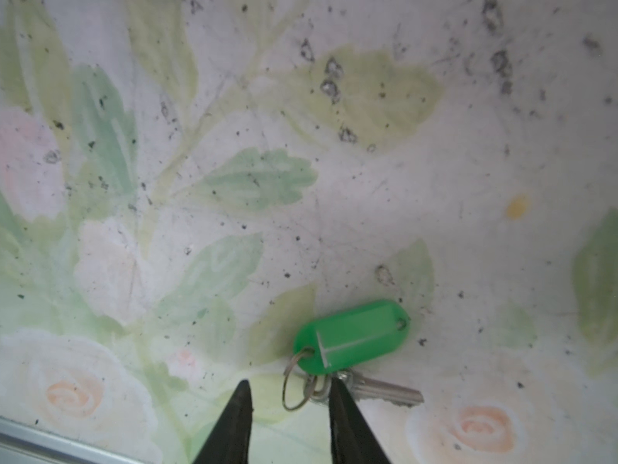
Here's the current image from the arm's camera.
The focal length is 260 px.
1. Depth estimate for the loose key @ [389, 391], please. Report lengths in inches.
About 4.6 inches
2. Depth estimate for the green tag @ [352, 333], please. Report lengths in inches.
About 4.1 inches
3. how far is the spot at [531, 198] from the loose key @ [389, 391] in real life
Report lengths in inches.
About 3.6 inches
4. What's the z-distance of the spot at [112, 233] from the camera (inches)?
About 4.0 inches
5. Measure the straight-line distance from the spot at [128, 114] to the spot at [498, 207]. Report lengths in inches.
About 5.5 inches
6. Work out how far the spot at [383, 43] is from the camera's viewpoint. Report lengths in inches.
About 3.5 inches
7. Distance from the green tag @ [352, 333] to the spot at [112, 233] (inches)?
About 4.1 inches
